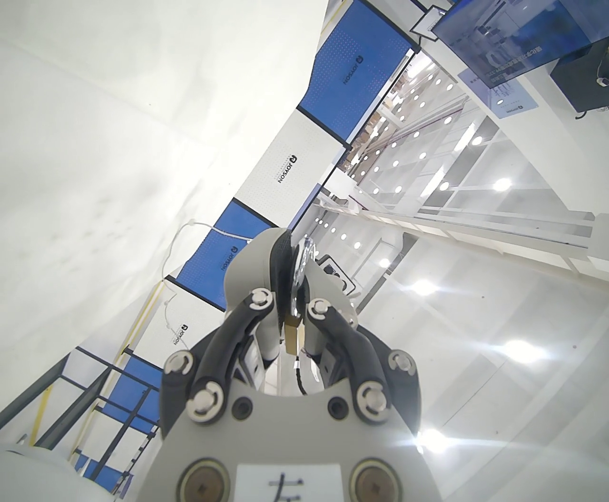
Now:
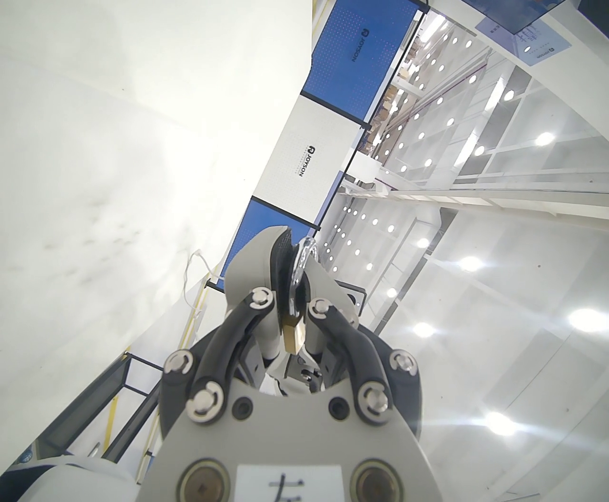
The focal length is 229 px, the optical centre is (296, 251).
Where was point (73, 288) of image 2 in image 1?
[62, 276]
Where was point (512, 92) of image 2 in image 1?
[480, 138]
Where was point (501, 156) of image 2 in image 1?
[462, 194]
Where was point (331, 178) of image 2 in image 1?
[309, 189]
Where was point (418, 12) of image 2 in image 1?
[410, 51]
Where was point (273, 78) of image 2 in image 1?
[274, 99]
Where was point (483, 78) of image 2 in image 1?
[457, 121]
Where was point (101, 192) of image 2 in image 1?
[109, 191]
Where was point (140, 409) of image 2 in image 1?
[77, 402]
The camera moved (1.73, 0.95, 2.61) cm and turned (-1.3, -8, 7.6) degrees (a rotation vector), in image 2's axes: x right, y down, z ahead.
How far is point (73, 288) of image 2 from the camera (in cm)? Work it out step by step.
Same point in image 1: (62, 276)
Lens distortion: too large to triangulate
Depth by eye ≈ 16.5 cm
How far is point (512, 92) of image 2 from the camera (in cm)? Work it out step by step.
Same point in image 1: (480, 138)
Lens distortion: too large to triangulate
Depth by eye ≈ 410.9 cm
